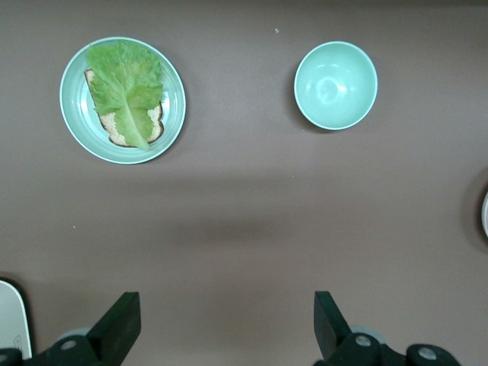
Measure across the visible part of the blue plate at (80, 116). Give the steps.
True span: about 20.3 cm
Opposite edges: (60, 100), (185, 100)
Span in the image = 185 - 60 = 125 px
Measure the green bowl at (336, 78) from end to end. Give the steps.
True span: about 13.7 cm
Opposite edges: (335, 41), (335, 129)
Span in the image = 129 - 41 = 88 px
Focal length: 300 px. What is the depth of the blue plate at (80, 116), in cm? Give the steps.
Depth = focal length * true span / span in the image = 300 * 20.3 / 125 = 48.7 cm
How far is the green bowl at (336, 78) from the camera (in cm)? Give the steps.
Depth = focal length * true span / span in the image = 300 * 13.7 / 88 = 46.7 cm
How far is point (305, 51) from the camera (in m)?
0.503
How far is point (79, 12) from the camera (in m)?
0.473
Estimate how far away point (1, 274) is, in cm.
54.0
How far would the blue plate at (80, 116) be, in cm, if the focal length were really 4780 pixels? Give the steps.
Depth = focal length * true span / span in the image = 4780 * 20.3 / 125 = 776.3 cm
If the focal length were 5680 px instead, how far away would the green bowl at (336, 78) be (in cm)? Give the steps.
Depth = focal length * true span / span in the image = 5680 * 13.7 / 88 = 884.3 cm
